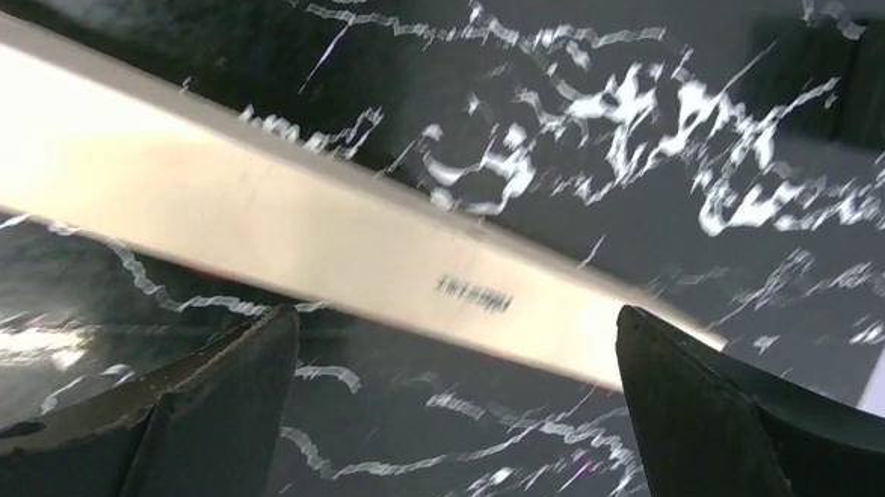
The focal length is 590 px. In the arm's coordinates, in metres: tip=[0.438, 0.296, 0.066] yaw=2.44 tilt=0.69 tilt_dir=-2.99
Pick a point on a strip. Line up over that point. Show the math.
Strip: pixel (275, 215)
Where the gripper would land: (439, 307)
Error right in the image: about -0.038 m
Error up in the image: about 0.031 m
Image right, in the arm's axes = (cos(yaw), sin(yaw)) = (cos(2.44), sin(2.44)) = (-0.764, 0.645)
Image up, in the arm's axes = (-sin(yaw), cos(yaw)) = (-0.645, -0.764)
Move = error right * image right + error up * image up = -0.038 * (-0.764, 0.645) + 0.031 * (-0.645, -0.764) = (0.009, -0.048) m
New position = tip + move = (0.438, 0.296) + (0.009, -0.048) = (0.447, 0.248) m
Distance to move = sqrt(0.009^2 + (-0.048)^2) = 0.049 m
Lined up already (within 0.02 m)? 0.049 >= 0.02, so no
